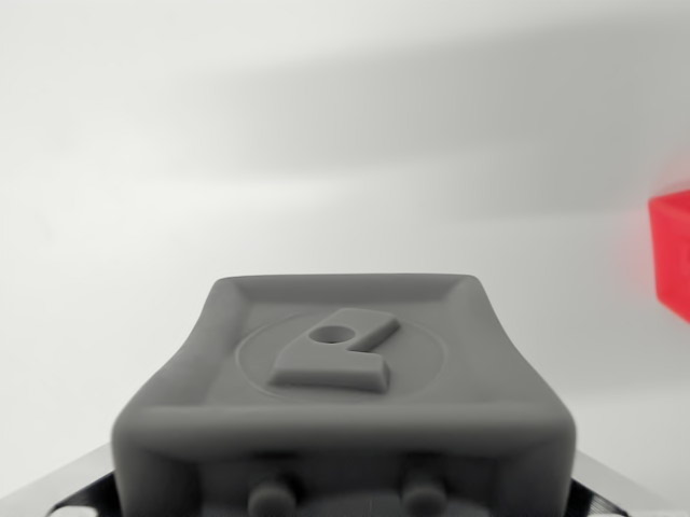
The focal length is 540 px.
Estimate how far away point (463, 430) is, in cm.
7.2
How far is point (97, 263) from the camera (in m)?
0.275
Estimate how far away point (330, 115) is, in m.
0.253
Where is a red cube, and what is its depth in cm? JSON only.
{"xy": [670, 210], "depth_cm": 24.7}
